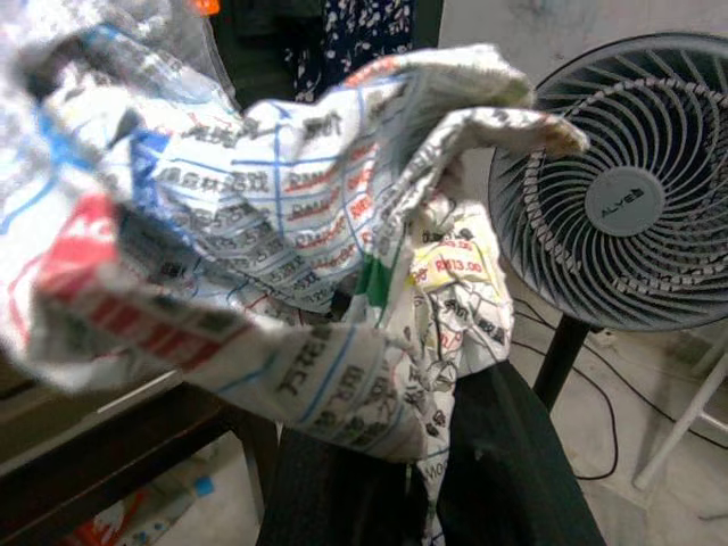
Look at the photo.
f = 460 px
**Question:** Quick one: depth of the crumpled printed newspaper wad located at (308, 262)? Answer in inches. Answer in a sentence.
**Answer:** Measured from the camera, the crumpled printed newspaper wad located at (308, 262) is 2.5 in away.

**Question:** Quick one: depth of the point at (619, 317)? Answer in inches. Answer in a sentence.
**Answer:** Measured from the camera, the point at (619, 317) is 16.8 in away.

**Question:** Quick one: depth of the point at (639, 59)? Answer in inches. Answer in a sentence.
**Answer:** Measured from the camera, the point at (639, 59) is 14.2 in away.

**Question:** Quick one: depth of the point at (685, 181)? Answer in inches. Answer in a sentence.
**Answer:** Measured from the camera, the point at (685, 181) is 14.5 in away.

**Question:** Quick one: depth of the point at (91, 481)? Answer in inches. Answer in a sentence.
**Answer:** Measured from the camera, the point at (91, 481) is 16.3 in away.

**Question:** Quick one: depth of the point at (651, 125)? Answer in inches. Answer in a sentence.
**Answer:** Measured from the camera, the point at (651, 125) is 14.7 in away.

